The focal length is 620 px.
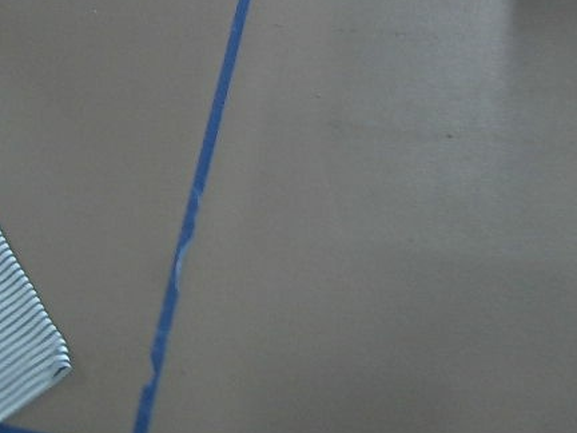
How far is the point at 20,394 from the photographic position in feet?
1.40

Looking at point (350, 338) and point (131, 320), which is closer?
point (350, 338)

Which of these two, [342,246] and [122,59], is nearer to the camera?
[342,246]

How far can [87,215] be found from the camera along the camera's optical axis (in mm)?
458

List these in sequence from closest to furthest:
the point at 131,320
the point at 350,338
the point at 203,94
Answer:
the point at 350,338 < the point at 131,320 < the point at 203,94

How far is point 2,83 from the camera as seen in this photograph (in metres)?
0.51

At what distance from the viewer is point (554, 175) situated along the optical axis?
0.41 metres

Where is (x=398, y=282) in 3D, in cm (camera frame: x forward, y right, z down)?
(40.4, 7.2, 4.3)

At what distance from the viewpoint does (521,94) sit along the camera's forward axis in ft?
1.40

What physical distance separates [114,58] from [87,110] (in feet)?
0.16

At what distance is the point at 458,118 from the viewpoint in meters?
0.43

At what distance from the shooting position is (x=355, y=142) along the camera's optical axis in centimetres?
43.9

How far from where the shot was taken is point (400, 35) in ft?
1.50

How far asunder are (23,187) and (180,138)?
126 millimetres

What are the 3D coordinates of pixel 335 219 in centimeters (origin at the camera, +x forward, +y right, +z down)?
(42.4, 3.3, 0.2)

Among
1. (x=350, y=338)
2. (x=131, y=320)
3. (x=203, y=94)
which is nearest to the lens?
(x=350, y=338)

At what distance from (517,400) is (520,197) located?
12.9cm

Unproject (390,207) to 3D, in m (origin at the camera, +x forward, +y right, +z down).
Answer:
(0.420, 0.070, -0.006)

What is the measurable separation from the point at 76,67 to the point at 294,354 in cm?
28.9

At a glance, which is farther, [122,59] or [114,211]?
[122,59]

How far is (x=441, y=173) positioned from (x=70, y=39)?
0.32 m

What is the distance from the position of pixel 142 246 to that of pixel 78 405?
0.364 ft

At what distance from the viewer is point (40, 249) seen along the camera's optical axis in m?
0.46
